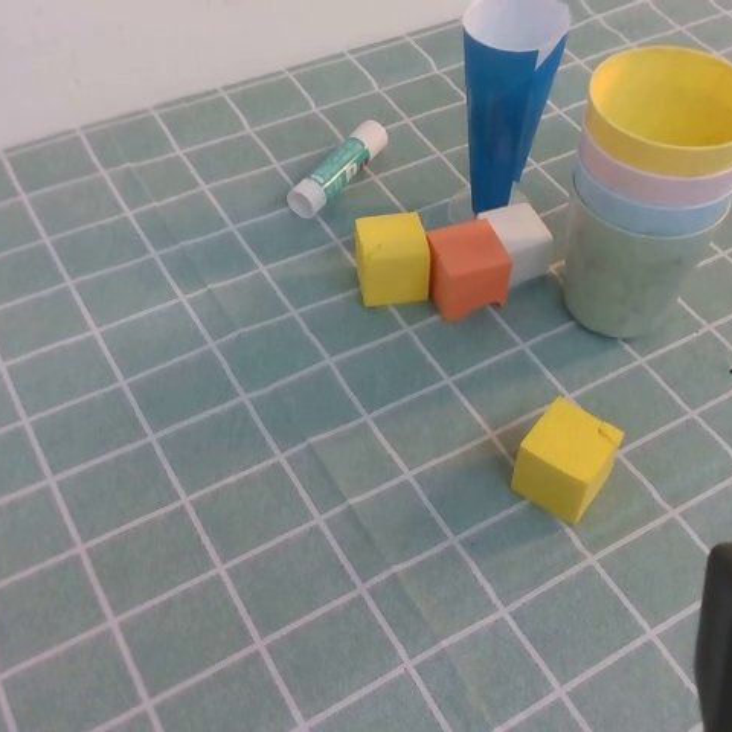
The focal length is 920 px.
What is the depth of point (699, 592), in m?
0.406
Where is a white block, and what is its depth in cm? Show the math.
Position in the image: (519, 227)
Opposite edges: (506, 207), (539, 276)
Apparent size = sqrt((539 - 506)^2 + (276 - 207)^2) = 76 px
Real size: about 4.2 cm
Depth = focal length * real size / apparent size = 920 * 4.2 / 76 = 50.8 cm
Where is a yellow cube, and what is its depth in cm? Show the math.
Position in the image: (566, 456)
Opposite edges: (538, 506), (590, 414)
Apparent size = sqrt((590 - 538)^2 + (506 - 414)^2) = 106 px
Real size: about 4.8 cm
Depth = focal length * real size / apparent size = 920 * 4.8 / 106 = 41.7 cm
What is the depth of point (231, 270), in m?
0.519
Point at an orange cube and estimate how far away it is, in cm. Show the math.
Position in the image: (471, 260)
Opposite edges: (459, 225), (478, 308)
Apparent size = sqrt((478 - 459)^2 + (308 - 225)^2) = 85 px
Real size: about 4.5 cm
Depth = focal length * real size / apparent size = 920 * 4.5 / 85 = 48.7 cm
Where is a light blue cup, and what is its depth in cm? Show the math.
Position in the image: (644, 220)
Opposite edges: (576, 188), (717, 221)
Apparent size = sqrt((717 - 576)^2 + (221 - 188)^2) = 145 px
Real size: about 6.6 cm
Depth = focal length * real size / apparent size = 920 * 6.6 / 145 = 41.9 cm
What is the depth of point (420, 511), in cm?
42.5
